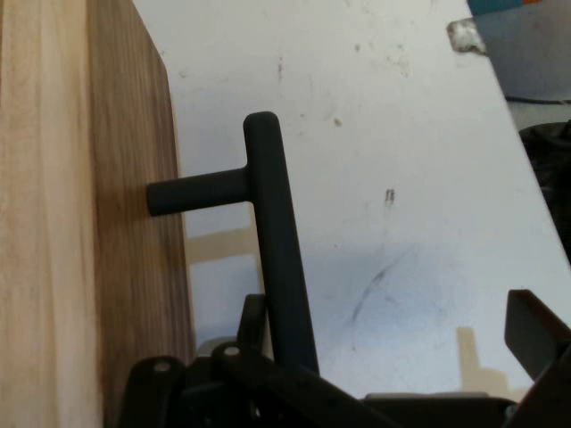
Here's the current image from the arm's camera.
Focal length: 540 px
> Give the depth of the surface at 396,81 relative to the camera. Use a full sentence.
Along the camera's viewing axis, the surface at 396,81 is 29.0 centimetres out.
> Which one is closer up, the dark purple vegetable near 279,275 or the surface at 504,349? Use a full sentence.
I don't see the dark purple vegetable anywhere in the frame.
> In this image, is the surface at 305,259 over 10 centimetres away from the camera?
yes
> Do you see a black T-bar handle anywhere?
yes
